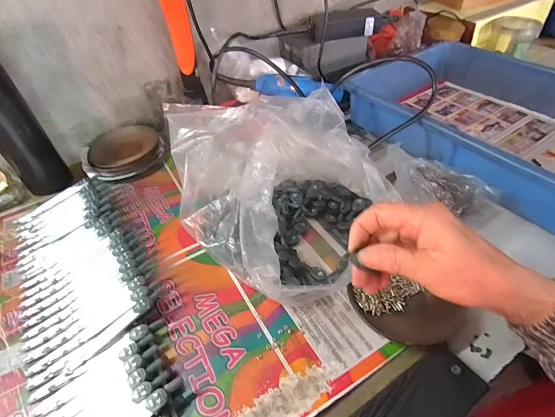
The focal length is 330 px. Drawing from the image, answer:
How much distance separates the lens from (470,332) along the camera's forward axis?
1.063 feet

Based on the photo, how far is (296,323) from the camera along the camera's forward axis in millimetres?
343

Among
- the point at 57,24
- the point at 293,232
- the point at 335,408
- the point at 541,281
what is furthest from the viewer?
the point at 57,24

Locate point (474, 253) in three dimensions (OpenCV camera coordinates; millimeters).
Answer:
(137, 31, 232)

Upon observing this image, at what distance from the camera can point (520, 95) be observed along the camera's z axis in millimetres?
623

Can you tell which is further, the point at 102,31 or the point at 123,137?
the point at 123,137

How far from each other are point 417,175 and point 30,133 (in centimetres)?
55.6

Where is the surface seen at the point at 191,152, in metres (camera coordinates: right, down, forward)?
(-0.109, -0.071, 0.419)

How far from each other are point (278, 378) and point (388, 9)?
83.3 cm

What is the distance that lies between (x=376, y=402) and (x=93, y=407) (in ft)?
0.788

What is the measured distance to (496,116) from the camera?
1.967 feet

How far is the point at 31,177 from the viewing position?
1.660 ft

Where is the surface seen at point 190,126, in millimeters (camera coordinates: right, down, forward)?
(-115, -108, 440)

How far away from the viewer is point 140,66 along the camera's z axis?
0.571 metres

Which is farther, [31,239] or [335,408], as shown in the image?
[31,239]

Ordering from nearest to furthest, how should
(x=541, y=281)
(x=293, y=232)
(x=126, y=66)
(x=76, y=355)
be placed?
(x=541, y=281) < (x=76, y=355) < (x=293, y=232) < (x=126, y=66)

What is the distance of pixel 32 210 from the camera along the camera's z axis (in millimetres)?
495

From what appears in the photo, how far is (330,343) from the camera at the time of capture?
326 millimetres

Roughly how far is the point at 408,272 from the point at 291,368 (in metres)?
0.145

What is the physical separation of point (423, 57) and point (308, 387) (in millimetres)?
706

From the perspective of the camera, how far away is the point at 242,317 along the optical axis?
0.353m

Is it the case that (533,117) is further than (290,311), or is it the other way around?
(533,117)

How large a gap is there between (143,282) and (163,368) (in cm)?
9.2
